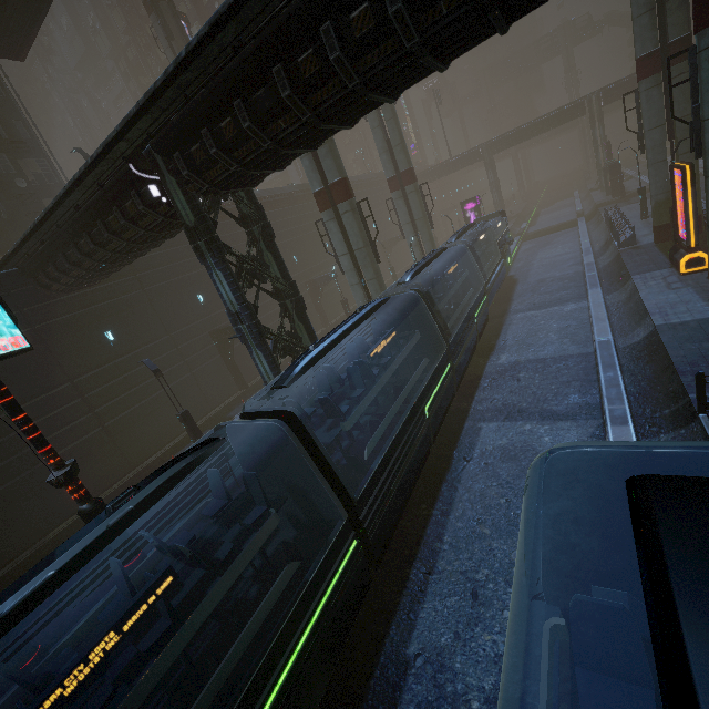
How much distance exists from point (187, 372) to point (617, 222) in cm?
3484

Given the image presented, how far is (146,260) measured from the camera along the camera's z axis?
74.1 ft

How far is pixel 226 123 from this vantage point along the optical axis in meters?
8.73

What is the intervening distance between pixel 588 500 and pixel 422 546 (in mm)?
7515

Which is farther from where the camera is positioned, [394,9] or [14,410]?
[14,410]

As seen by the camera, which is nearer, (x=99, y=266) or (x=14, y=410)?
(x=14, y=410)

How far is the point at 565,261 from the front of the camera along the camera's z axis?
29.6m

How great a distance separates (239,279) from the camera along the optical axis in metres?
12.9

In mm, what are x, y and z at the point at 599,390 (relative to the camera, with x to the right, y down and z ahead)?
(9074, 1331, 13109)

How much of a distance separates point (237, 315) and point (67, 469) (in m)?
6.33

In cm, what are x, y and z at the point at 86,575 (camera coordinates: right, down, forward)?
(-975, 806, 1292)

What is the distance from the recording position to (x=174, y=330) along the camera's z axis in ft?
78.3

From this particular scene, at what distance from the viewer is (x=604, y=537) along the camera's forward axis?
3.87m

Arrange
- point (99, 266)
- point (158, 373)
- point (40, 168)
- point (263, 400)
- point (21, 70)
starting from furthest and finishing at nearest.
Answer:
point (21, 70) → point (40, 168) → point (263, 400) → point (158, 373) → point (99, 266)

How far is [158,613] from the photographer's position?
17.3ft

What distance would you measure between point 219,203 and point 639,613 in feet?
44.1

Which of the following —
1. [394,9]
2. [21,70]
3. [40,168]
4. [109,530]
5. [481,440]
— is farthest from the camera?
[21,70]

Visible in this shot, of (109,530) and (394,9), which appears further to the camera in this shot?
(394,9)

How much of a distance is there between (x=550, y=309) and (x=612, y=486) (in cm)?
2109

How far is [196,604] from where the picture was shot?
562 centimetres

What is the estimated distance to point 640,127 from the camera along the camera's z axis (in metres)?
20.2

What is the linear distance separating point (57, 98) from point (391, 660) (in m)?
100

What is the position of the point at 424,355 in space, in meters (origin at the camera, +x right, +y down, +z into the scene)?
(2.89, 0.02, 14.55)
